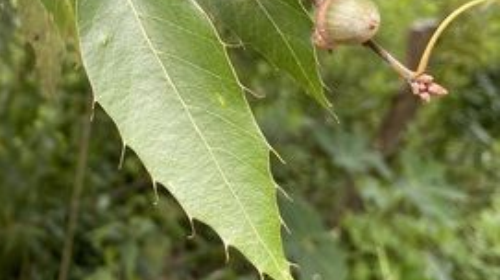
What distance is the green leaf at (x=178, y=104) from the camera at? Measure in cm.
29.8 cm
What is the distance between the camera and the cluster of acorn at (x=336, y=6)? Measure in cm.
32.7 cm
